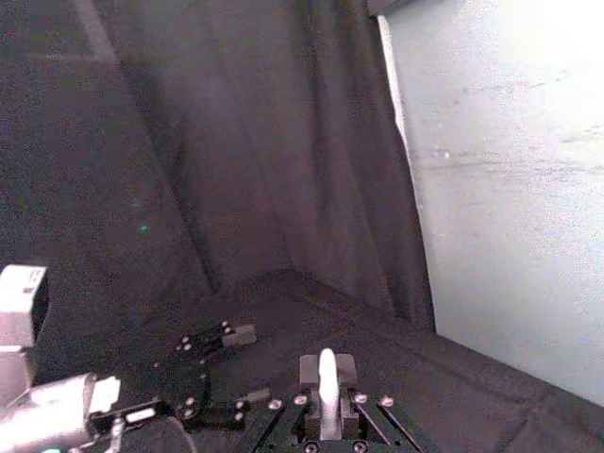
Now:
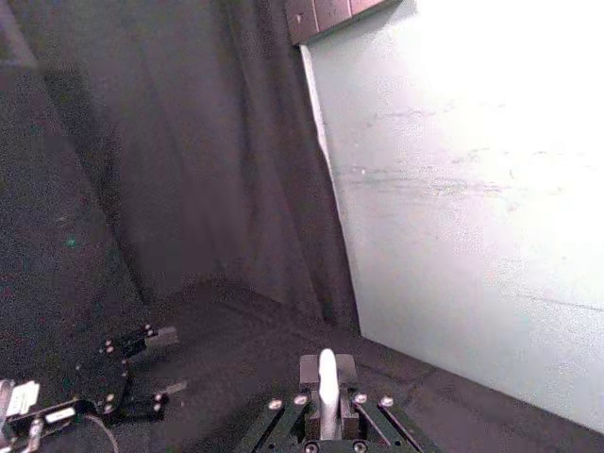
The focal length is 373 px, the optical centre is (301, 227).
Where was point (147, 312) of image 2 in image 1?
[218, 302]
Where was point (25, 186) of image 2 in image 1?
[105, 173]
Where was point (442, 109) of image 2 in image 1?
[551, 79]
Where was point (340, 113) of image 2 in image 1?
[421, 91]
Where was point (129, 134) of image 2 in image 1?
[201, 120]
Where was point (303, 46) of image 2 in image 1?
[381, 17]
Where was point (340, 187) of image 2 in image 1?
[418, 173]
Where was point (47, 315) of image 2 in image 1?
[124, 300]
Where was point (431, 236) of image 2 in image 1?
[529, 228]
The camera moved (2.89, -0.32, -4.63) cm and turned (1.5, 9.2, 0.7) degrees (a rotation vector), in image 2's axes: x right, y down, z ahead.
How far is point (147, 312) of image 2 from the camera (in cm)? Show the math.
In image 1: (218, 302)
Lens distortion: small
Without the rotation = (218, 302) rotated by (-1.5, -9.2, -0.7) degrees = (153, 318)
Parallax in x = 153 - 147 = 6 px, too small to triangulate
Depth ≈ 78.4 cm
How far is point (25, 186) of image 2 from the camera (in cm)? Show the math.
In image 1: (105, 173)
Lens distortion: small
Without the rotation = (105, 173) rotated by (-1.5, -9.2, -0.7) degrees = (21, 181)
Parallax in y = 181 - 186 = -5 px, too small to triangulate
Depth ≈ 66.4 cm
